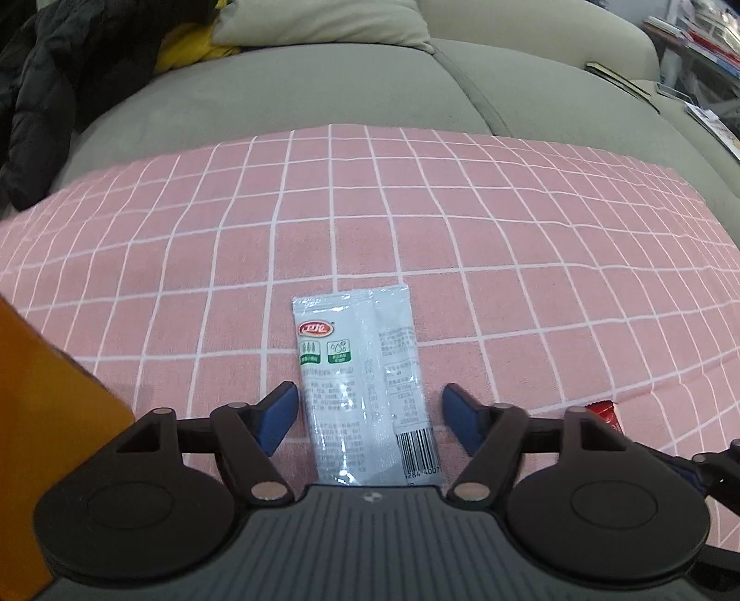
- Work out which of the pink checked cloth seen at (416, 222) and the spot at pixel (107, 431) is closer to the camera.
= spot at pixel (107, 431)
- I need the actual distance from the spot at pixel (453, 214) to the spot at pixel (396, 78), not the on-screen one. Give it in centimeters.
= 32.8
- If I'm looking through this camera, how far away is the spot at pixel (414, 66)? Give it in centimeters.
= 46.8
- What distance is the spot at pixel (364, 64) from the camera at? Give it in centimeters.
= 44.7
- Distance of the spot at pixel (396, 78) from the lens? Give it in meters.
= 0.424
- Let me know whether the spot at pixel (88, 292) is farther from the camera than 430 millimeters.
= No
